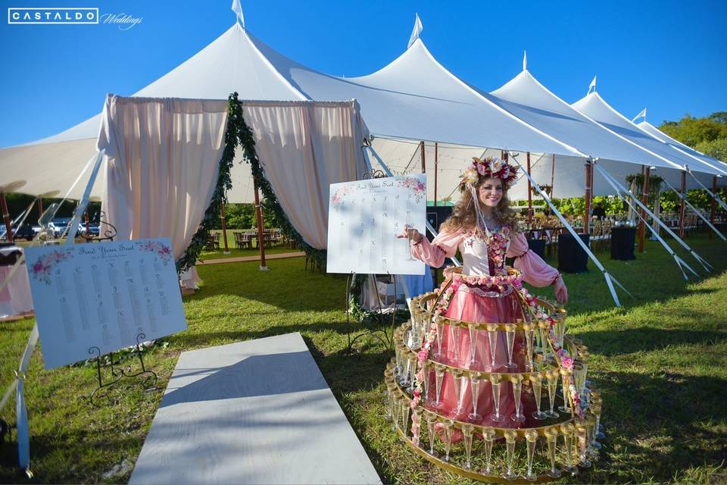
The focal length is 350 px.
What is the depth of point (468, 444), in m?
1.870
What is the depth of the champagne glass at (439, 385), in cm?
201.4
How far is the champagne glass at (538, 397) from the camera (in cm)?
188.0
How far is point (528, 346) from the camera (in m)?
1.990
